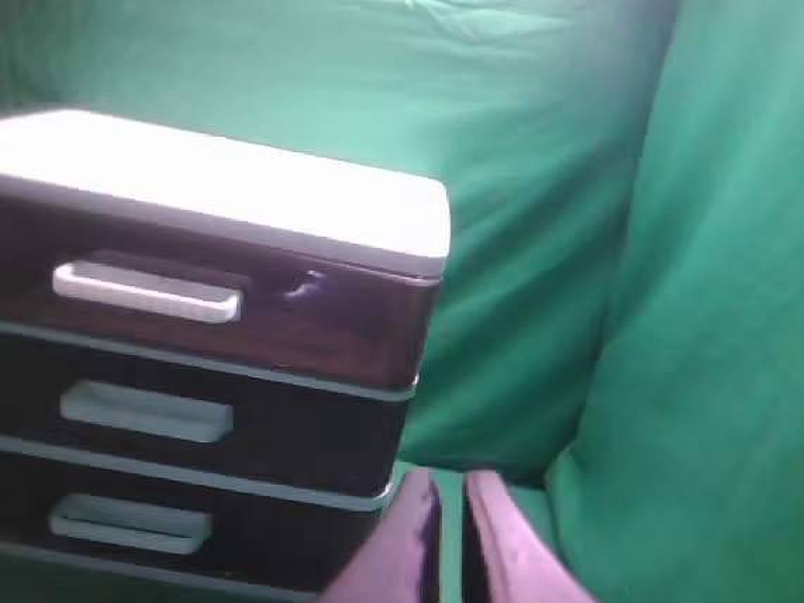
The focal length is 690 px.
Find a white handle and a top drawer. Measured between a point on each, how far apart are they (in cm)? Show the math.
White handle: at (82, 281), depth: about 38.9 cm
Top drawer: at (133, 245), depth: about 40.0 cm
Gap in the image plane: about 3.1 cm
Depth gap = 40.0 - 38.9 = 1.1 cm
Total distance = sqrt(gap in the image plane^2 + depth gap^2) = sqrt(3.1^2 + 1.1^2) = 3.3 cm
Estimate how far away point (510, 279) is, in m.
0.645
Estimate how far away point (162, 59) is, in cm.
57.4
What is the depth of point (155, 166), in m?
0.463
